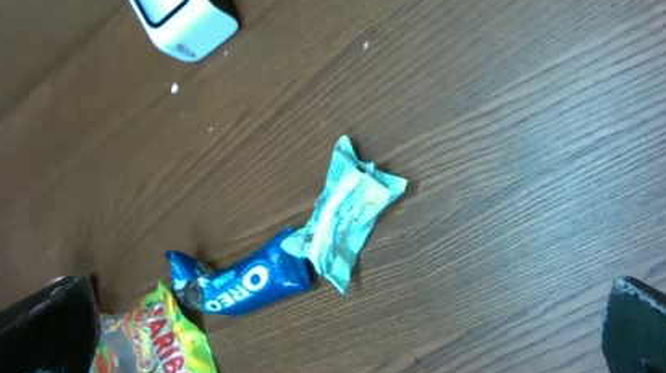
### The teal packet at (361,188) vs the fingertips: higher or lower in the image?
higher

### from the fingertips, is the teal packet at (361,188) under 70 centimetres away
yes

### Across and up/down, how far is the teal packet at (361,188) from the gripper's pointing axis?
1.0 centimetres to the right, 17.5 centimetres down

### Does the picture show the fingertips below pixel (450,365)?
no

